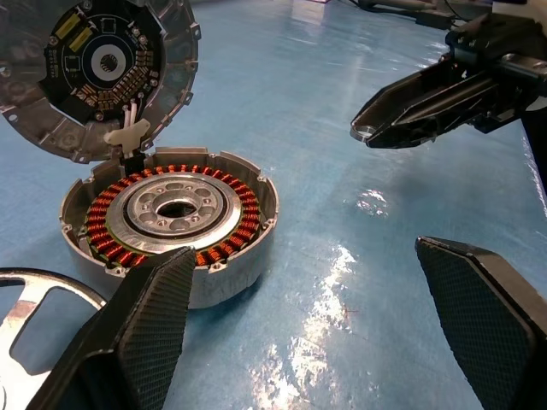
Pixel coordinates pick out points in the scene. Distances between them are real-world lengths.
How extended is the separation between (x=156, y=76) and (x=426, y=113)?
0.446ft

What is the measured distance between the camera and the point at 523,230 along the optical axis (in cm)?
22.0

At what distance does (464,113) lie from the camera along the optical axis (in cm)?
18.2

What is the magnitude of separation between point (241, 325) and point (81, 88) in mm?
116

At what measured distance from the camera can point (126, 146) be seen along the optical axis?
0.160m

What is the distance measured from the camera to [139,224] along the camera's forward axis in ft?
0.451

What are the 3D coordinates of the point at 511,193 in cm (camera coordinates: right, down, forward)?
(18.0, -1.0, 25.2)

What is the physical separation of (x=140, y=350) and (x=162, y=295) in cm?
1.5

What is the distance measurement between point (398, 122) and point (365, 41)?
46.2 centimetres

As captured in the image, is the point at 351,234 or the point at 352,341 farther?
the point at 351,234

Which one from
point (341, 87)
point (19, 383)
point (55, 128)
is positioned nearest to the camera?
point (19, 383)

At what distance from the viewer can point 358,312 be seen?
153 millimetres

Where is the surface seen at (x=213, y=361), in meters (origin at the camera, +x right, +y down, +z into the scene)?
(-0.023, 0.059, 0.129)

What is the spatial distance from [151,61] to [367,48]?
1.549ft

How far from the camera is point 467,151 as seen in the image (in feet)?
0.965

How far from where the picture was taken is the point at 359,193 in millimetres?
222

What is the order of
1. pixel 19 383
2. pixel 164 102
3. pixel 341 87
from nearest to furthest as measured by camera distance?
pixel 19 383
pixel 164 102
pixel 341 87

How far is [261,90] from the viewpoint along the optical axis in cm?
34.4

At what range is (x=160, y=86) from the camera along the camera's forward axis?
162 millimetres

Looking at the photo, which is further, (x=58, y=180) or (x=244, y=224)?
(x=58, y=180)

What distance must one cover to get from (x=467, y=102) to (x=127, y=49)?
0.549ft

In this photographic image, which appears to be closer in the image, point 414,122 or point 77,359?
point 77,359

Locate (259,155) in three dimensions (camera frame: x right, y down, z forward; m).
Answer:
(-0.010, -0.038, 0.247)
